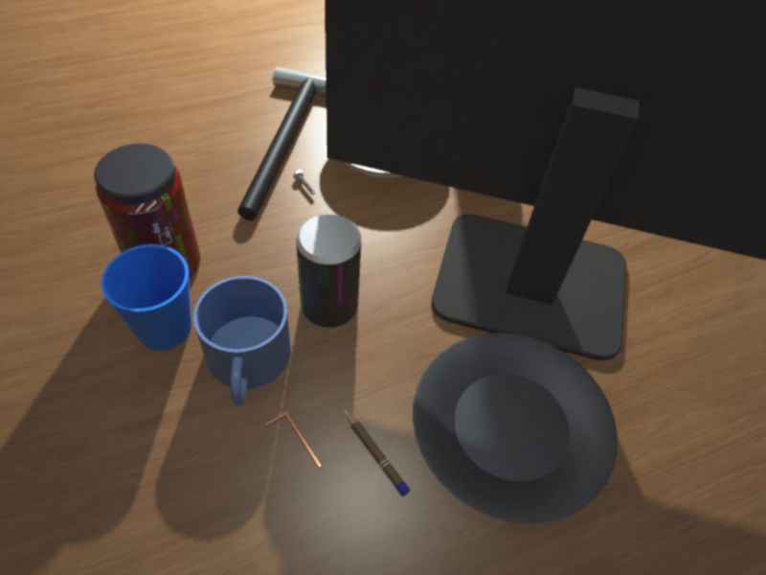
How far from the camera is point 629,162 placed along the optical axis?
24.33 inches

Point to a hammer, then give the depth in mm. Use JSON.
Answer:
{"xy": [281, 136], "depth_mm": 889}

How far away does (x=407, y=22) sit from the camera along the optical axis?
1.861 feet

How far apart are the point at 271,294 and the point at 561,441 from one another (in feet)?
1.10

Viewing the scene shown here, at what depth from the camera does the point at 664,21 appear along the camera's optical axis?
0.51 meters

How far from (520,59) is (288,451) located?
1.391ft

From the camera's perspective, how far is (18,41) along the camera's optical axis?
102.2cm

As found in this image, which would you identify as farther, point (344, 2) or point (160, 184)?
point (160, 184)

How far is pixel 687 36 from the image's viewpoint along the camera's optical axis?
514 mm

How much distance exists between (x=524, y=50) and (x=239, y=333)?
1.344 feet

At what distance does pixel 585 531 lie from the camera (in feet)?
2.04

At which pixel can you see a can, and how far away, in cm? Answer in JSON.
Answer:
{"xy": [328, 269], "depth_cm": 65.3}

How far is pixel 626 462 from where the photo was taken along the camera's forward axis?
0.67 metres

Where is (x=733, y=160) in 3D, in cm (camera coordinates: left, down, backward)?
(-31.3, -11.3, -58.7)

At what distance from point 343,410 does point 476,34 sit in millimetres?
382

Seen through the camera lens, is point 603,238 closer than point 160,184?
No

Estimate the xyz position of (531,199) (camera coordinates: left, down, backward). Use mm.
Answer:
(-155, -91, -686)

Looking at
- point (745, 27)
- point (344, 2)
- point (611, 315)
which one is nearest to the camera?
point (745, 27)

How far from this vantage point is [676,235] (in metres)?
0.67
